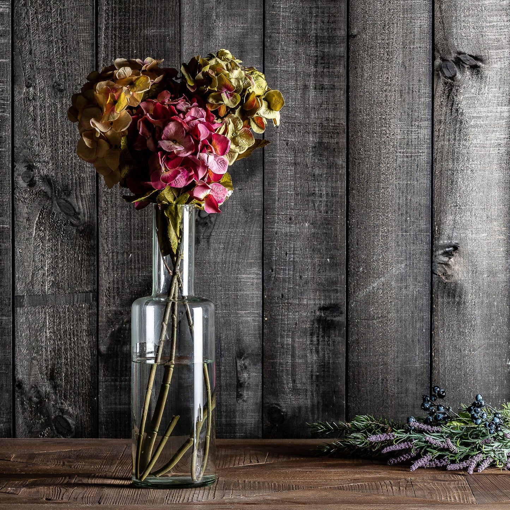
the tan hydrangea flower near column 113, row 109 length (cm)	15.8
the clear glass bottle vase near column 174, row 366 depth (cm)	117.1
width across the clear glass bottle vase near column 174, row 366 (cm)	11.1
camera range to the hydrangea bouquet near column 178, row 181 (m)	1.100
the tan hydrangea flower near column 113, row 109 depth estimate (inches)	42.9
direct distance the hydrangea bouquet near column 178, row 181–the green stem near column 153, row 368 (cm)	26.6
